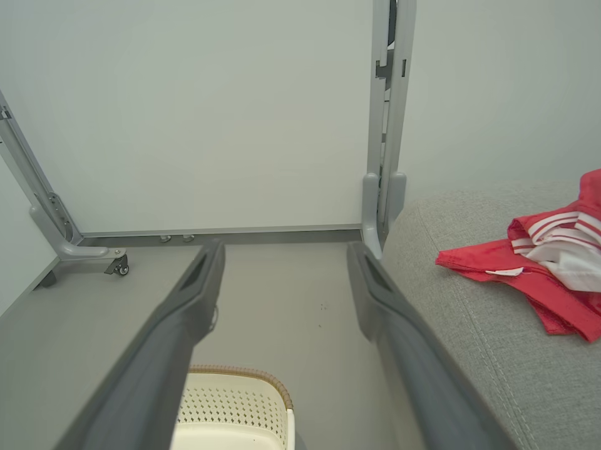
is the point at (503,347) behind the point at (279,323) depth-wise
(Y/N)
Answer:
N
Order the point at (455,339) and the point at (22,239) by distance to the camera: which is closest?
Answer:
point at (455,339)
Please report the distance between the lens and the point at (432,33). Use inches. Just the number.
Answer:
25.3
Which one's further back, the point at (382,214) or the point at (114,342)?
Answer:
point at (382,214)
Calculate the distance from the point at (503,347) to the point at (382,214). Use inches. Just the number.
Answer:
23.7
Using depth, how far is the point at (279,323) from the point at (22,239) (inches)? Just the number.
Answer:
28.4
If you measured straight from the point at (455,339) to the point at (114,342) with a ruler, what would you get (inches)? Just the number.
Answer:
29.2
